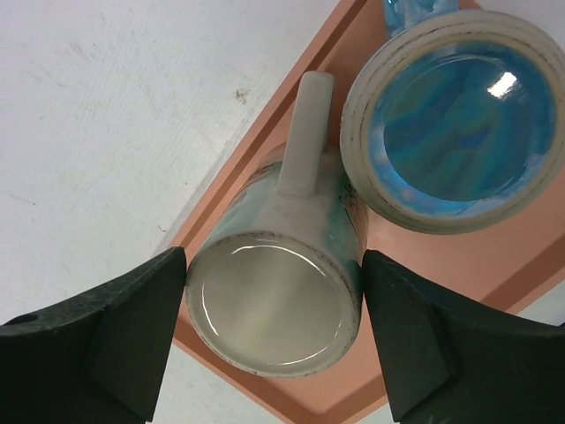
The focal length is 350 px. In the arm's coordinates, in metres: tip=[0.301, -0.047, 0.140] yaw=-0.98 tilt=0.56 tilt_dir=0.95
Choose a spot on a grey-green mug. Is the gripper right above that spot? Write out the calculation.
Grey-green mug: pixel (274, 309)
Where the gripper would land: (273, 254)
Offset right in the image ~ 0.004 m
Offset up in the image ~ -0.016 m
Image right, in the arm's axes = (cos(yaw), sin(yaw)) = (cos(-0.98), sin(-0.98)) = (0.557, -0.830)
Image up, in the arm's axes = (-sin(yaw), cos(yaw)) = (0.830, 0.557)
Move = offset right * image right + offset up * image up = 0.004 * (0.557, -0.830) + (-0.016) * (0.830, 0.557) = (-0.011, -0.012) m
New position = tip + move = (0.301, -0.047) + (-0.011, -0.012) = (0.290, -0.059) m
Distance to move = sqrt((-0.011)**2 + (-0.012)**2) = 0.016 m
Lined up (within 0.02 m)? 0.016 < 0.02, so yes
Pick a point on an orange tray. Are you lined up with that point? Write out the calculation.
Orange tray: pixel (494, 265)
Where the gripper would land: (273, 254)
Offset right in the image ~ 0.139 m
Offset up in the image ~ -0.056 m
Image right, in the arm's axes = (cos(yaw), sin(yaw)) = (cos(-0.98), sin(-0.98)) = (0.557, -0.830)
Image up, in the arm's axes = (-sin(yaw), cos(yaw)) = (0.830, 0.557)
Move = offset right * image right + offset up * image up = 0.139 * (0.557, -0.830) + (-0.056) * (0.830, 0.557) = (0.031, -0.147) m
New position = tip + move = (0.301, -0.047) + (0.031, -0.147) = (0.332, -0.194) m
Distance to move = sqrt(0.031**2 + (-0.147)**2) = 0.150 m
Lined up (within 0.02 m)? 0.150 >= 0.02, so no
